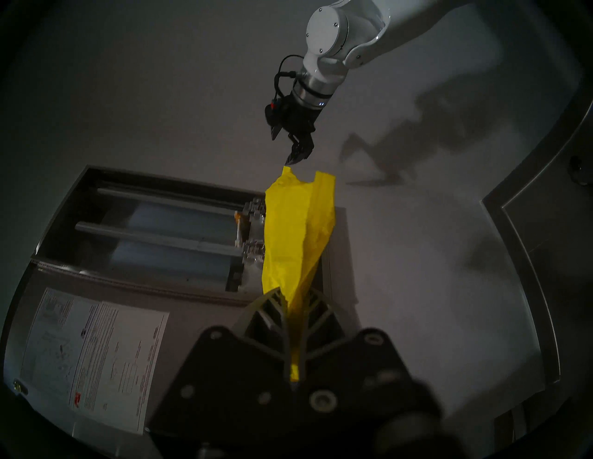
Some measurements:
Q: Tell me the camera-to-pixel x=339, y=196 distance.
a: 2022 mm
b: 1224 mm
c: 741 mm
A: c
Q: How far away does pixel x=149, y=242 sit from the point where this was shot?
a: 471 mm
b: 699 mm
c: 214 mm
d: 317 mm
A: a
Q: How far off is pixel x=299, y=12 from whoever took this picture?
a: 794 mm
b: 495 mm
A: b
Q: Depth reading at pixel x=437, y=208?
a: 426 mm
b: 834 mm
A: b
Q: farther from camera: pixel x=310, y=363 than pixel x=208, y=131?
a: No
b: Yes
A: a
